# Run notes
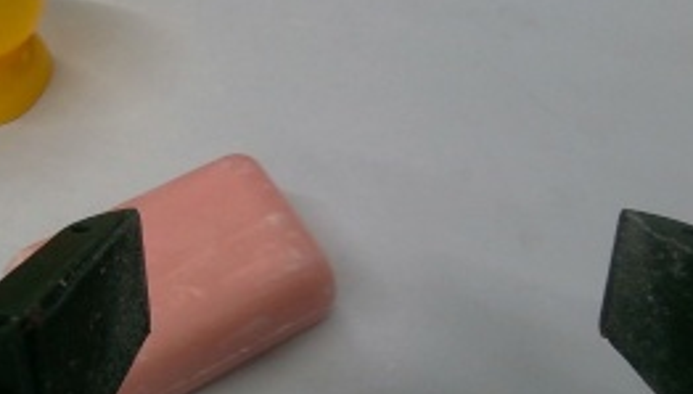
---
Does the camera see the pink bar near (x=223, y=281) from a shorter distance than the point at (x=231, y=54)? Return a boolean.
True
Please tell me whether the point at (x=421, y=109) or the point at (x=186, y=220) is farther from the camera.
The point at (x=421, y=109)
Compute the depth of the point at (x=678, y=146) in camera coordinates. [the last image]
7.8 inches
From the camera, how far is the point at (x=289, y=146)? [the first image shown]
8.1 inches
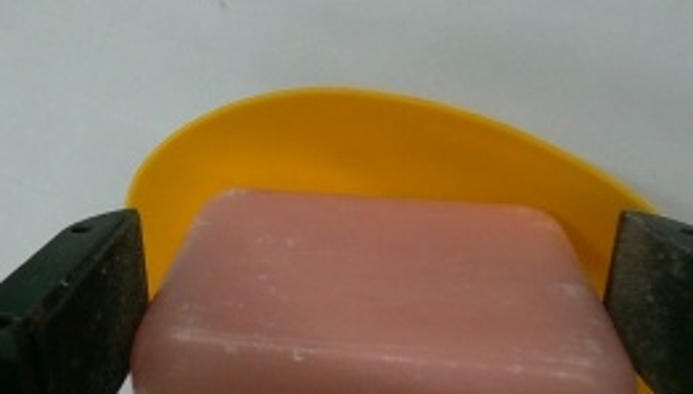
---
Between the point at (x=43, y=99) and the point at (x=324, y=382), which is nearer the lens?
The point at (x=324, y=382)
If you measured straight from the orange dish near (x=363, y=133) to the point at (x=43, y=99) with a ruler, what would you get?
6.2 inches
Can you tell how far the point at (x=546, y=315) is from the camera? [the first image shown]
6.4 inches
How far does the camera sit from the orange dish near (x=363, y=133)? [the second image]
4.9 inches
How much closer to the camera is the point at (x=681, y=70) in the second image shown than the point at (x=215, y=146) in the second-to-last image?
1.6 inches
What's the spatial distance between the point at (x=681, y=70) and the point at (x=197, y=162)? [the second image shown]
5.4 inches
